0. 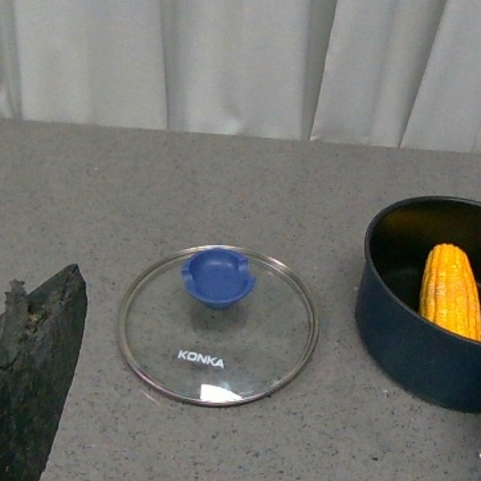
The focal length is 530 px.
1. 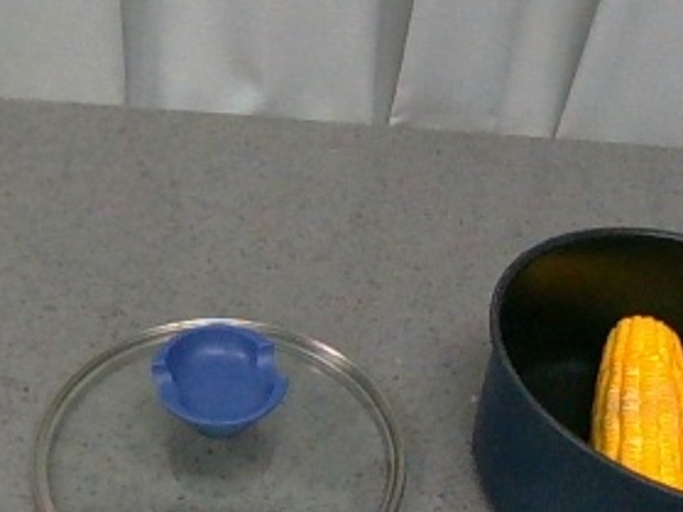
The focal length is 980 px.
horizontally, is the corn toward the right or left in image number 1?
Right.

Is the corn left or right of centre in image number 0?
Right.

